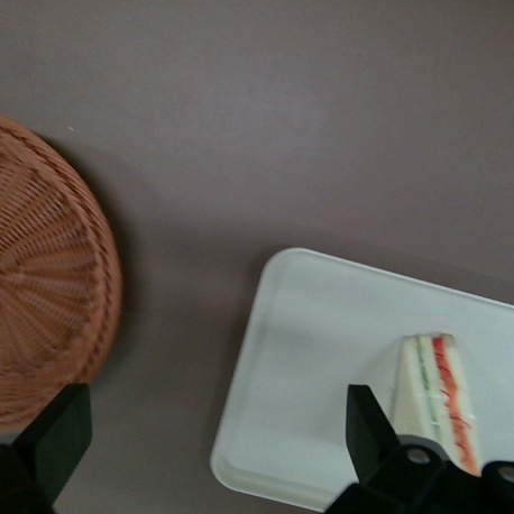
What is the depth value of the tray at pixel (320, 356) in m? Leave out the unit. 0.431
The sandwich at pixel (438, 397): lateral and vertical shift needed to align the TCP in m? right 0.181; down 0.119
how far forward along the gripper's axis is the sandwich at pixel (438, 397) relative to the finger tips
(Unit: m) Leave out the unit. 0.213
How far must I translate sideways so my jaws align with the tray at pixel (320, 356) in m? right 0.079
